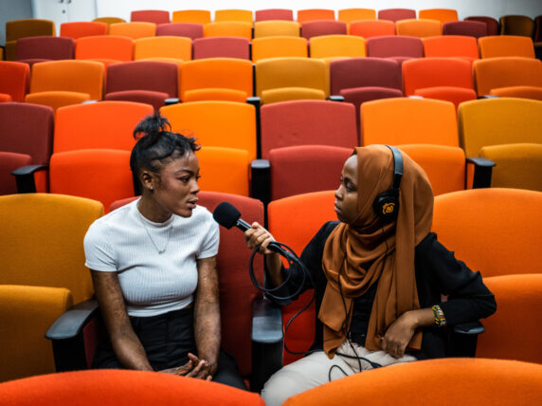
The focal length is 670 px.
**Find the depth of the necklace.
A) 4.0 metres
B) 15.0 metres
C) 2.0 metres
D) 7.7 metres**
C)

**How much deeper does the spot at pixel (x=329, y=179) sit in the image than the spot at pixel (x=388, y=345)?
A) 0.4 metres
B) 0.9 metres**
B)

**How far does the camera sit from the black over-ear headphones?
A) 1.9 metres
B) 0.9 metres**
A)

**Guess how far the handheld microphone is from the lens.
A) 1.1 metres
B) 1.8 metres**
B)

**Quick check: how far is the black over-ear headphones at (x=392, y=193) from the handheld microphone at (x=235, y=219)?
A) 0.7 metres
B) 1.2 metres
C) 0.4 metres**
C)

